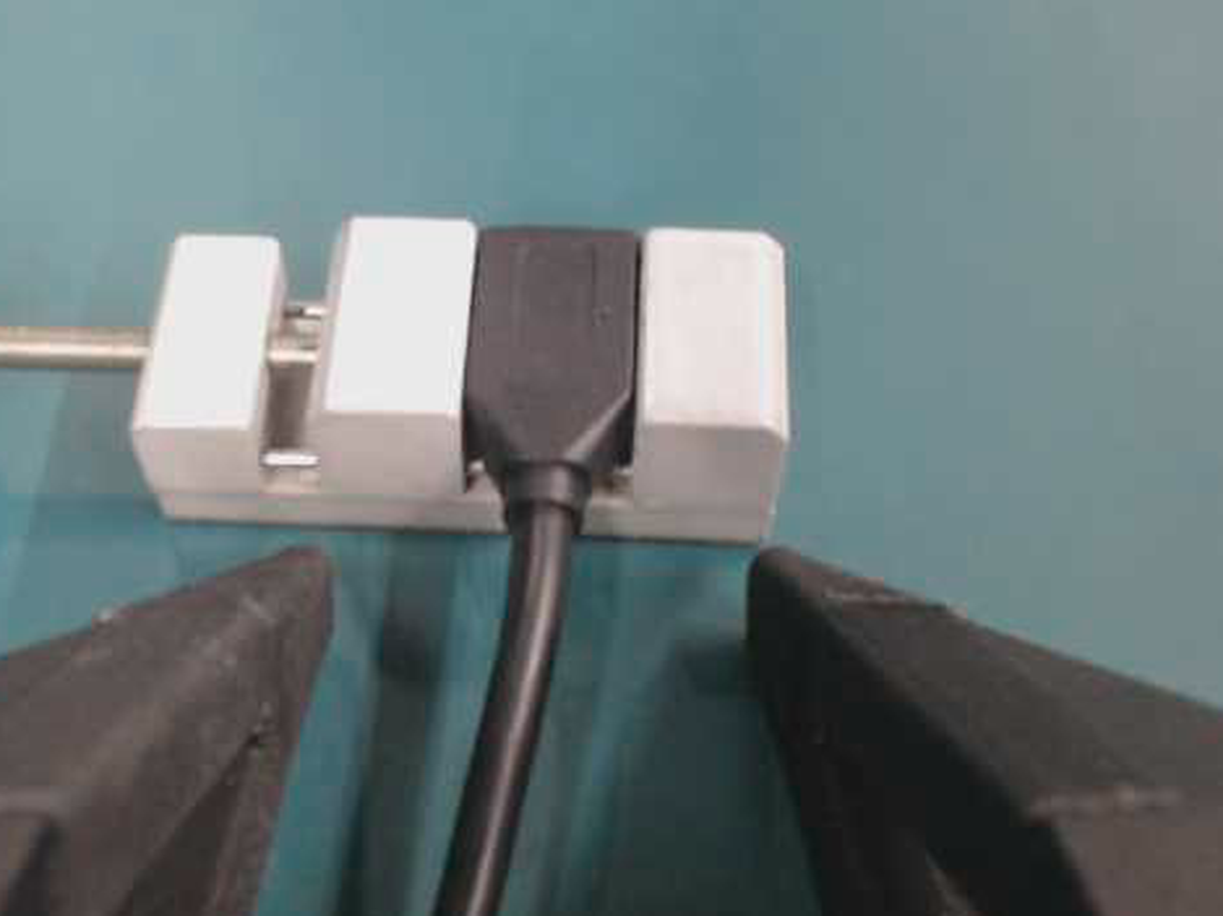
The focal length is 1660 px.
What would a ruler say the white block at column 199, row 416 is, lengthwise in millimetres? No need to be exact. Just the number.
=> 25
I'm about to grab the white block at column 199, row 416. How wide is it in millimetres? No need to be exact. Just the number.
=> 11
